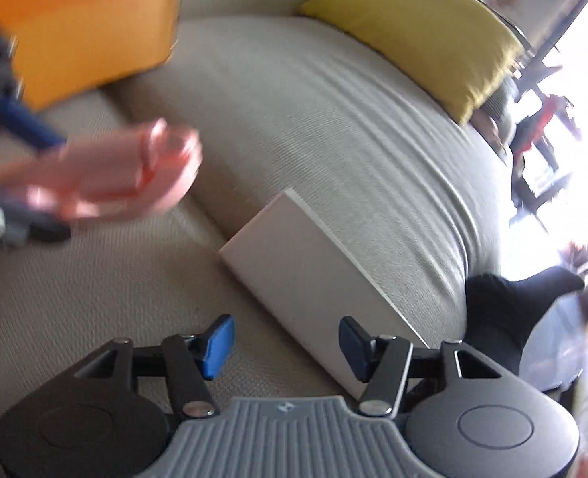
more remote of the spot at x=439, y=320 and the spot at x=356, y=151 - The spot at x=356, y=151
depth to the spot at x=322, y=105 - 33.2 cm
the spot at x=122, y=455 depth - 3.7 cm
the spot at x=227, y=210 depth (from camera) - 21.9 cm
